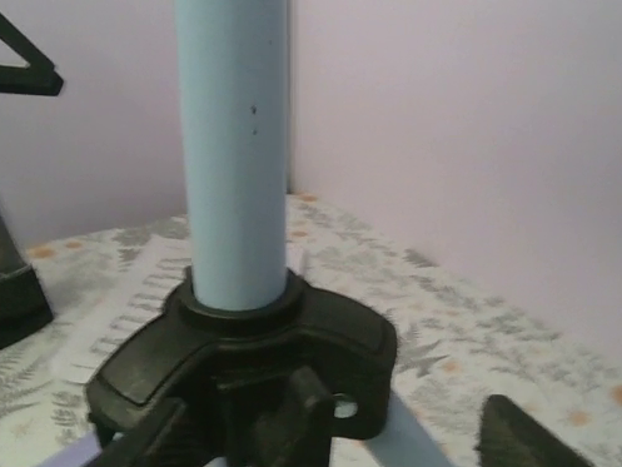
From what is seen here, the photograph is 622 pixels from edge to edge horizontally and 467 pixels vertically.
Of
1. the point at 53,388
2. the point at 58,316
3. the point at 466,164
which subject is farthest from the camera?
the point at 466,164

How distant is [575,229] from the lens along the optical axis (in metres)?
0.519

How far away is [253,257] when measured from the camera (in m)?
0.100

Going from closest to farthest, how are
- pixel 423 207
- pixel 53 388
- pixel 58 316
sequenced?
pixel 53 388
pixel 58 316
pixel 423 207

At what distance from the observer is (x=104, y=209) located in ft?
2.688

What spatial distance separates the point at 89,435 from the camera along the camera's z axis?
16.59 inches

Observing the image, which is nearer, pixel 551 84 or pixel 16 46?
pixel 16 46

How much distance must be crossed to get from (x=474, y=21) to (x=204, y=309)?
55.8 cm

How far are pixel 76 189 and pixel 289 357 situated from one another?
76.8cm

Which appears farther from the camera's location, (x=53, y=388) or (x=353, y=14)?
(x=353, y=14)

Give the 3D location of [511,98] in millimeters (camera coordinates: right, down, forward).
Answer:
(207, -139, 549)

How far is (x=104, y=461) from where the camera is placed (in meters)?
0.071

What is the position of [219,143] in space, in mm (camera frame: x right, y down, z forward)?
(-15, -15, 91)

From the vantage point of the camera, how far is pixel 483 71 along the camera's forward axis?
57.2cm

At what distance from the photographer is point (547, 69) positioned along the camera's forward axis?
1.665 ft

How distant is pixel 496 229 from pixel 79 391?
454 mm

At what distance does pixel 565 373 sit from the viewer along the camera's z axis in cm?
49.8

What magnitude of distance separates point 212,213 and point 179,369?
28mm

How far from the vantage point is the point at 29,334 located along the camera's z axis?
0.540 m

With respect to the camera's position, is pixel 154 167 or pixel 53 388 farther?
pixel 154 167

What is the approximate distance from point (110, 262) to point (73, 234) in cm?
16.1

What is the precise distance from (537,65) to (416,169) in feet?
0.700

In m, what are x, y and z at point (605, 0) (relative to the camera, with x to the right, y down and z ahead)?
(0.251, -0.198, 0.448)
